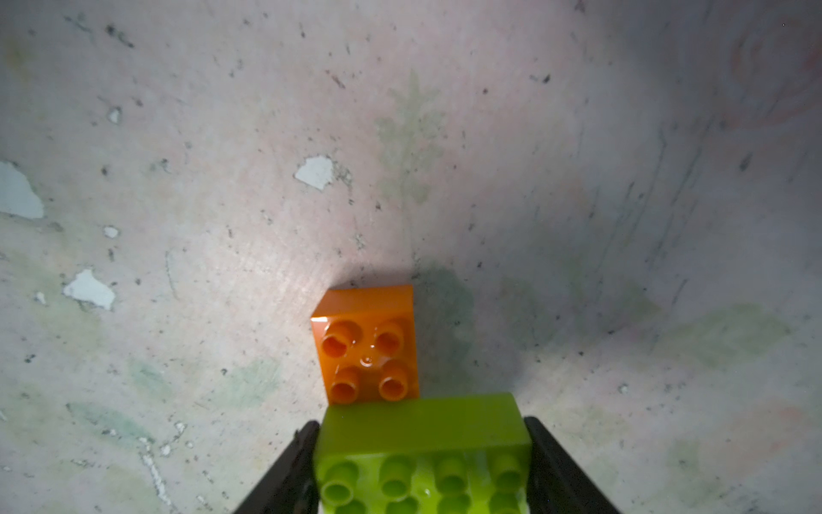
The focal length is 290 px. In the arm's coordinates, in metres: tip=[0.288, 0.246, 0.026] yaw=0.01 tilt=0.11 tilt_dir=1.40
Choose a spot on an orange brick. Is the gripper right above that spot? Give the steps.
Orange brick: at (367, 351)
Spot straight below the gripper: (416, 429)
Error right in the picture ≈ -0.014 m
Error up in the picture ≈ 0.031 m
Picture right, in the arm's axes = (cos(yaw), sin(yaw)) = (cos(0.01), sin(0.01)) = (1.000, 0.010)
Picture up, in the arm's axes = (-sin(yaw), cos(yaw)) = (-0.010, 1.000)
Move = error right * picture right + error up * picture up = -0.014 * (1.000, 0.010) + 0.031 * (-0.010, 1.000) = (-0.014, 0.031) m
New position = tip + move = (0.288, 0.246) + (-0.014, 0.031) = (0.274, 0.277) m
Length of the move = sqrt((-0.014)^2 + 0.031^2) = 0.034 m
Lined up (within 0.02 m)? 0.034 >= 0.02, so no
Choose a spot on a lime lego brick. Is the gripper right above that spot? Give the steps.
Lime lego brick: at (423, 444)
Spot straight below the gripper: (416, 429)
Error right in the picture ≈ 0.002 m
Error up in the picture ≈ 0.015 m (as if seen from straight overhead; perspective puts the point's pixel below the landing spot)
Picture right, in the arm's axes = (cos(yaw), sin(yaw)) = (cos(0.01), sin(0.01)) = (1.000, 0.010)
Picture up, in the arm's axes = (-sin(yaw), cos(yaw)) = (-0.010, 1.000)
Move = error right * picture right + error up * picture up = 0.002 * (1.000, 0.010) + 0.015 * (-0.010, 1.000) = (0.002, 0.015) m
New position = tip + move = (0.288, 0.246) + (0.002, 0.015) = (0.290, 0.261) m
Length of the move = sqrt(0.002^2 + 0.015^2) = 0.015 m
Lined up (within 0.02 m)? 0.015 < 0.02, so yes
